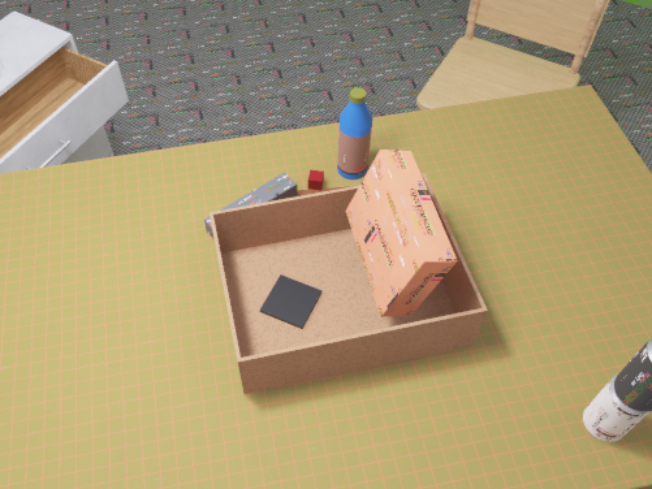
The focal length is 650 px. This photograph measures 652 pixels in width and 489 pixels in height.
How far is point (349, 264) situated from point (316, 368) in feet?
0.800

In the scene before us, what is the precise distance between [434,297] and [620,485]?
415mm

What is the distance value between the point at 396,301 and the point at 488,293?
0.824ft

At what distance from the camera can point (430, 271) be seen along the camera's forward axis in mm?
980

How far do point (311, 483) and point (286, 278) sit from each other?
1.218 feet

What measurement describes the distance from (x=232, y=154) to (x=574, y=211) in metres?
0.709

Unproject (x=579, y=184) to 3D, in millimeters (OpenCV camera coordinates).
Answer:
(518, -123, 1369)

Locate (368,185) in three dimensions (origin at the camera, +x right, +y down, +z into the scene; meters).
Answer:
(0.072, -0.099, 1.106)

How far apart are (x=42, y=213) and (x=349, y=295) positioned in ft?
2.107

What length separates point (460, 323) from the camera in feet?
3.463

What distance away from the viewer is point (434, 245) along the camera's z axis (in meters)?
0.980

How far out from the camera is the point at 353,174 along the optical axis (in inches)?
53.27

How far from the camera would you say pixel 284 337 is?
1.138 metres

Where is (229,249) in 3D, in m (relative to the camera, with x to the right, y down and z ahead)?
(-0.183, 0.009, 1.239)

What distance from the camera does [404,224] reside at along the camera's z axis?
100.3 cm

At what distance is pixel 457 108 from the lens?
149.9cm

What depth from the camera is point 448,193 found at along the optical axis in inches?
53.08

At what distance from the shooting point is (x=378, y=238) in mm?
1078
